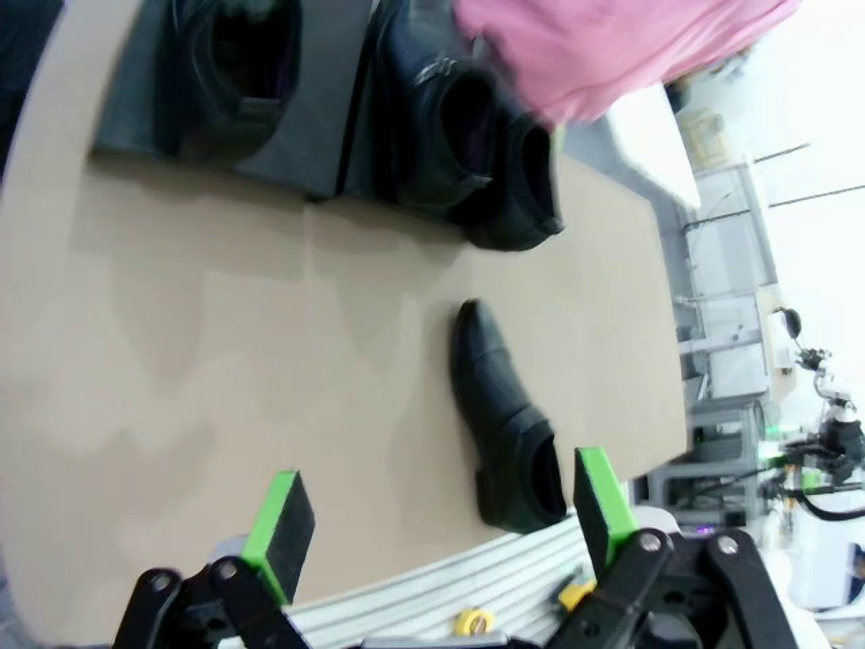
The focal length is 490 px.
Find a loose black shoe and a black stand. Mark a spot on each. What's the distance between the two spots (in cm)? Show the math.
Loose black shoe: pixel (507, 433), depth ≈ 50.2 cm
Black stand: pixel (137, 114), depth ≈ 29.0 cm
Difference across the image ≈ 39.8 cm
Depth difference = 50.2 - 29.0 = 21.2 cm
Total distance = sqrt(difference across the image^2 + depth difference^2) = sqrt(39.8^2 + 21.2^2) = 45.1 cm
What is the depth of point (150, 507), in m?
0.321
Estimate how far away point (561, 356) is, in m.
0.712
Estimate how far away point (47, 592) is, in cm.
24.5
